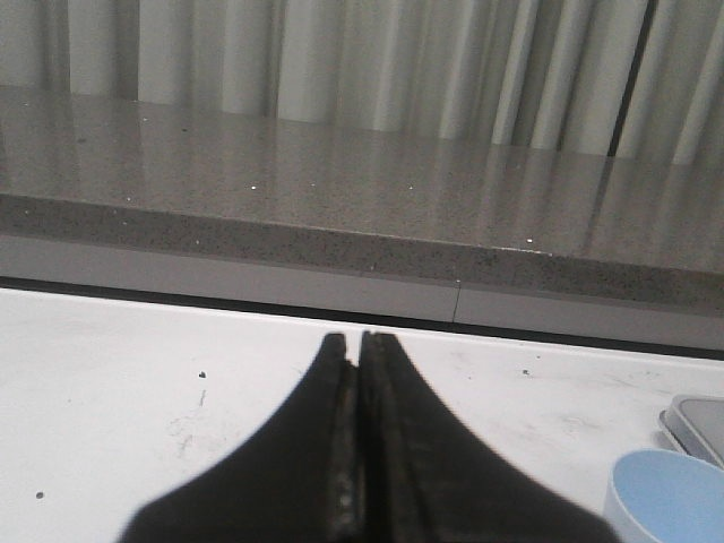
Any idea how far point [625, 277] is from the scale at [697, 421], in inches? Answer: 6.5 inches
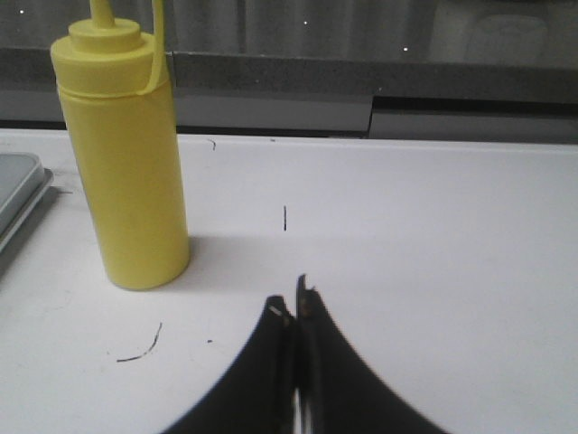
Any idea how far point [466, 417] is from the seasoning bottle at [126, 173], in inches? Answer: 9.4 inches
